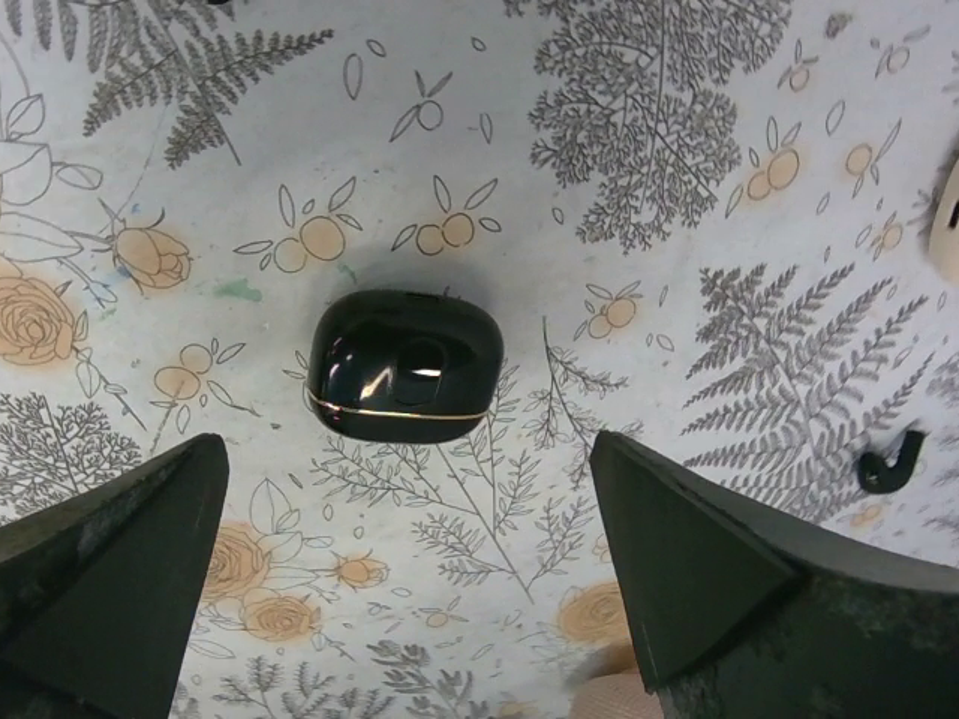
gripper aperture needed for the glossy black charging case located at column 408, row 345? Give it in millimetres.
52 millimetres
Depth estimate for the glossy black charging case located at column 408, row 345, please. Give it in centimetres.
17.0 centimetres
